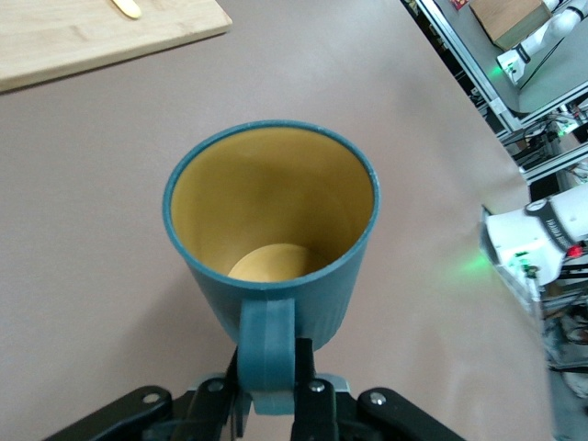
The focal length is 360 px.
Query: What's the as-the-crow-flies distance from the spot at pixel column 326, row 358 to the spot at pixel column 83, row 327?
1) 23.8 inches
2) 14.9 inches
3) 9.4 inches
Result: 3) 9.4 inches
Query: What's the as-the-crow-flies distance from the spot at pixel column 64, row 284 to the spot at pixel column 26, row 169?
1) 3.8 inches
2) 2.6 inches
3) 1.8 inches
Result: 1) 3.8 inches
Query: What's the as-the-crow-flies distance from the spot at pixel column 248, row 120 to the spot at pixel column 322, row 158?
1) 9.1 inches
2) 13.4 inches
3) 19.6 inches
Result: 2) 13.4 inches
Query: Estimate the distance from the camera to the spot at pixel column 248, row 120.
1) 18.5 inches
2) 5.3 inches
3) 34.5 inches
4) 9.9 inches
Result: 1) 18.5 inches
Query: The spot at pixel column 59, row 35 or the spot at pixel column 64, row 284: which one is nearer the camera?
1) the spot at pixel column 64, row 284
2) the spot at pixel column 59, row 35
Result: 1) the spot at pixel column 64, row 284
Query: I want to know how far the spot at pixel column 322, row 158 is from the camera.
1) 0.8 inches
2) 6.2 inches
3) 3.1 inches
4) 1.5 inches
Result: 2) 6.2 inches
